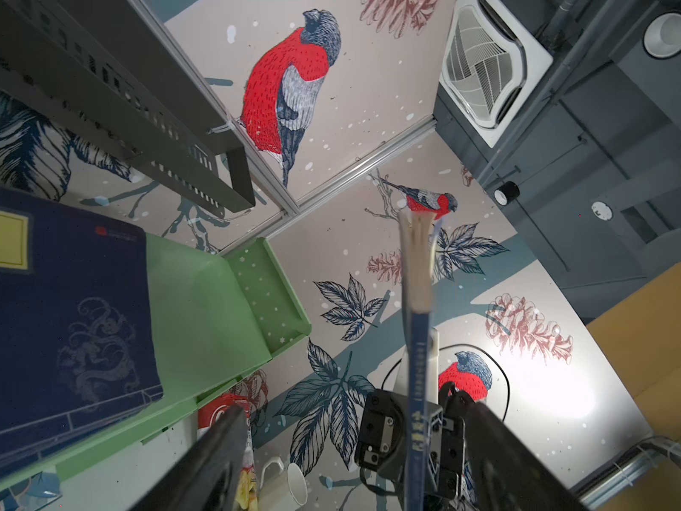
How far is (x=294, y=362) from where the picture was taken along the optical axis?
854 millimetres

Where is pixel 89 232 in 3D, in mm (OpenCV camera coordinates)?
(-173, -15, 208)

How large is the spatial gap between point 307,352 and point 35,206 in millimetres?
737

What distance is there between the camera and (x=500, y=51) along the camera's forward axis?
1874 mm

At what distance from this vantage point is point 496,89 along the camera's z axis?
6.816 feet

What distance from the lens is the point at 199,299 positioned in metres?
0.403

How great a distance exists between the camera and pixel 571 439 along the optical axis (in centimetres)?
72.9

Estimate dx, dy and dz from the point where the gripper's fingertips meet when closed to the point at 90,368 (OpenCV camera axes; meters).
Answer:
(-0.148, 0.012, 0.080)

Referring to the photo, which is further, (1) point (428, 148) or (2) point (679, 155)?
(2) point (679, 155)

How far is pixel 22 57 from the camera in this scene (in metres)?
0.196

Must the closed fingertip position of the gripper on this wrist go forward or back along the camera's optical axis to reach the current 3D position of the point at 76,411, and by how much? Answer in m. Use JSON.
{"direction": "forward", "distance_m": 0.063}

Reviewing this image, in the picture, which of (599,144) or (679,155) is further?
(599,144)

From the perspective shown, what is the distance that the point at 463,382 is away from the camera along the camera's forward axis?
2.535ft

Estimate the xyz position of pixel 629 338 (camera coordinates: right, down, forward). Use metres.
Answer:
(1.223, 0.326, 1.158)

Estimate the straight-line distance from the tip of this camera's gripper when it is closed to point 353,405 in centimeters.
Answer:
79.1

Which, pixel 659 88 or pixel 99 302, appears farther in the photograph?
pixel 659 88

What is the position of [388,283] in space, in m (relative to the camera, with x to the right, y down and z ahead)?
(0.144, 0.077, 0.844)

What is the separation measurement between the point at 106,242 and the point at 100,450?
0.269 meters

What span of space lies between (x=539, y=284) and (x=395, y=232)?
42.1cm

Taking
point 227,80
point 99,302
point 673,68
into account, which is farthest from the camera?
point 673,68

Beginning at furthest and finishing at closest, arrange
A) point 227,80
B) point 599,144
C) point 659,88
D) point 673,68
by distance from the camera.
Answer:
point 599,144 > point 659,88 > point 673,68 > point 227,80

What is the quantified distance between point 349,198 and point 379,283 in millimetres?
271

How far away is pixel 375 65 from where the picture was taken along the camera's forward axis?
24.29 inches

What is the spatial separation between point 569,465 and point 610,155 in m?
2.691

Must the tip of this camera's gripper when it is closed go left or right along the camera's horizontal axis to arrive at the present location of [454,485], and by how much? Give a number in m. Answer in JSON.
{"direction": "right", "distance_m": 0.099}

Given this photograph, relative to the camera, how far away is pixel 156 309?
12.35 inches

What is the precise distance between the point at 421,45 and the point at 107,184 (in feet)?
2.263
